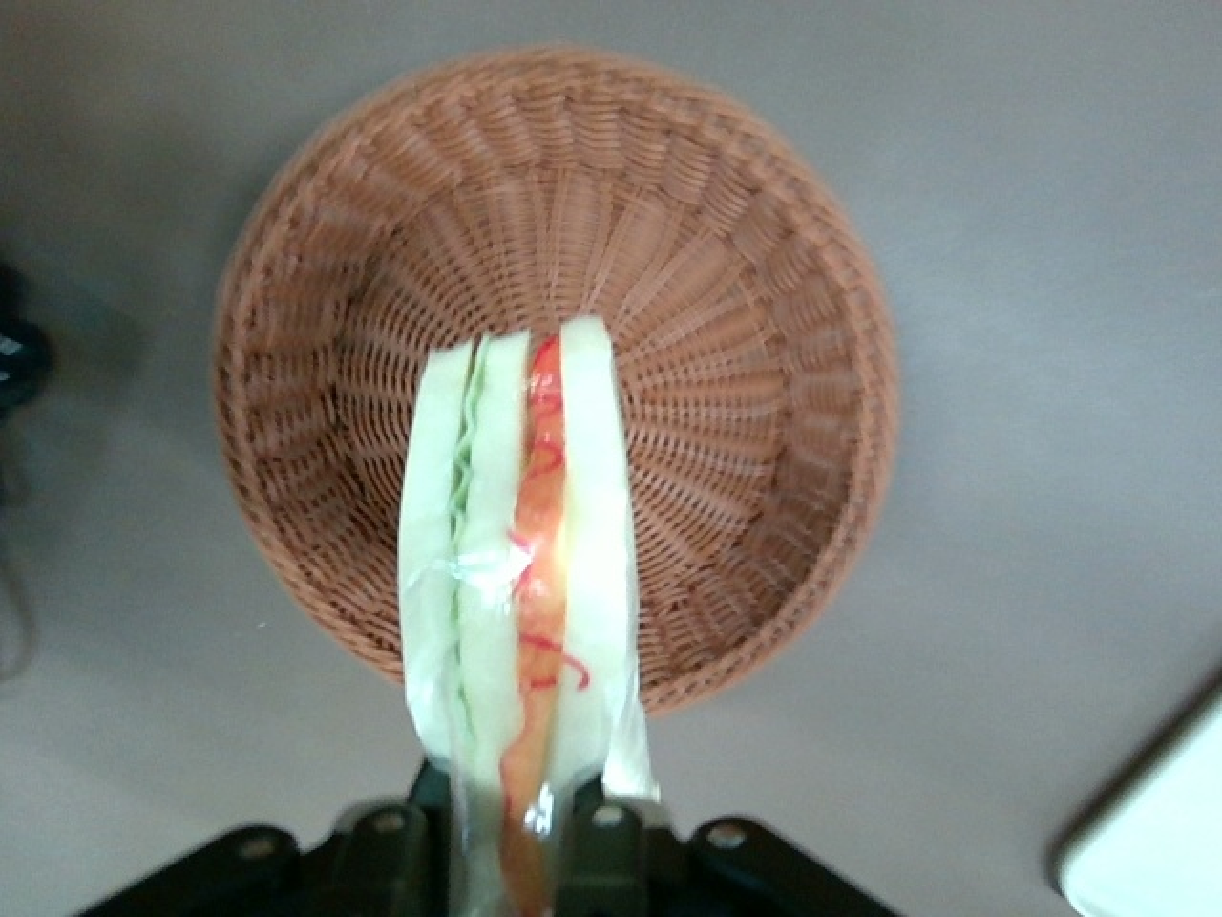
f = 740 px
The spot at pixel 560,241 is fifteen millimetres above the table.
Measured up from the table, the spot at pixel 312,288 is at thirty-one millimetres.
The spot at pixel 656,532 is sixteen millimetres above the table.
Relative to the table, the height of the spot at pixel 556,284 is sixteen millimetres.
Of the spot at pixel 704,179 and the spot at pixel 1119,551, the spot at pixel 704,179 is higher.
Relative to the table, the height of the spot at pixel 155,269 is zero millimetres.
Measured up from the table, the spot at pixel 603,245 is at fifteen millimetres.
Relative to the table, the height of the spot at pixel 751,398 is seventeen millimetres.
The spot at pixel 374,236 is twenty millimetres above the table.
